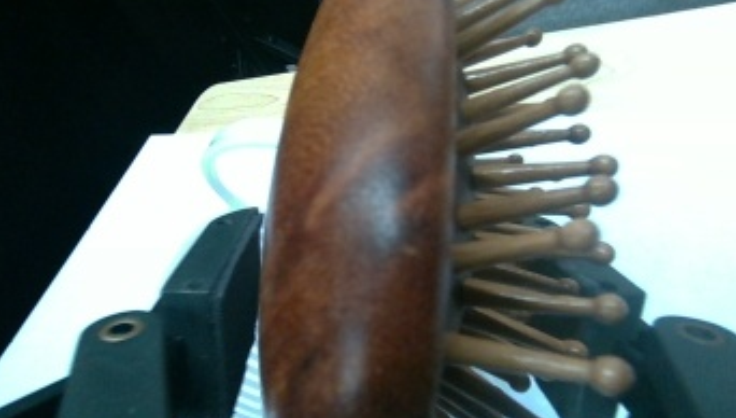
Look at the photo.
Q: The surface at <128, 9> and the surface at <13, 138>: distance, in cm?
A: Roughly 40.4 cm.
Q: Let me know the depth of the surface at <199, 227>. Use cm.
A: It's roughly 37.7 cm from the lens.
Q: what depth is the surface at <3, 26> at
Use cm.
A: Roughly 90.4 cm from the viewpoint.
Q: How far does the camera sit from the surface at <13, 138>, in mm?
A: 956 mm or so.
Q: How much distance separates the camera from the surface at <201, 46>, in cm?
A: Maybe 128.4 cm.
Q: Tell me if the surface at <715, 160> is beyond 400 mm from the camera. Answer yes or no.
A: No
